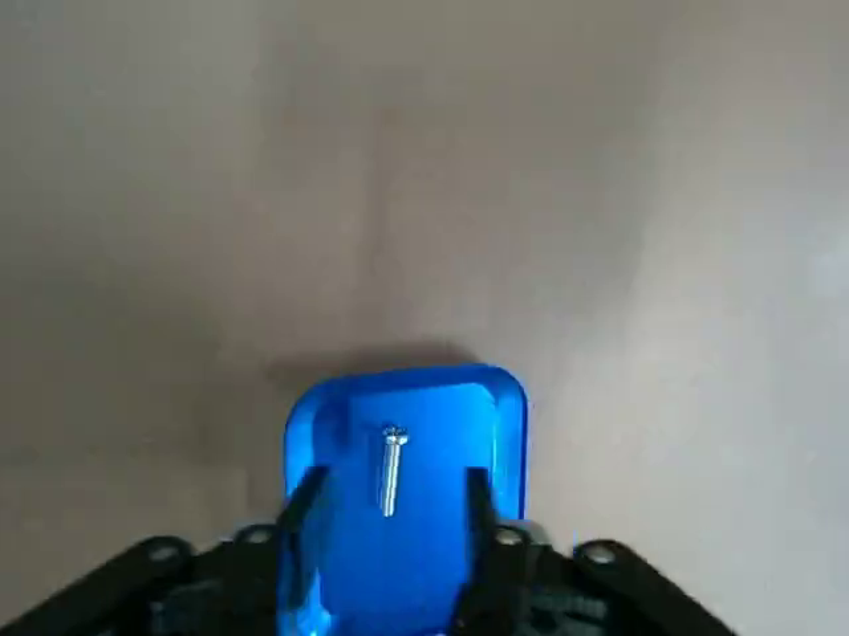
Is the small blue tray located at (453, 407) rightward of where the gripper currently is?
yes
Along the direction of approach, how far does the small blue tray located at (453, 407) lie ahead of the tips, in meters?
0.034
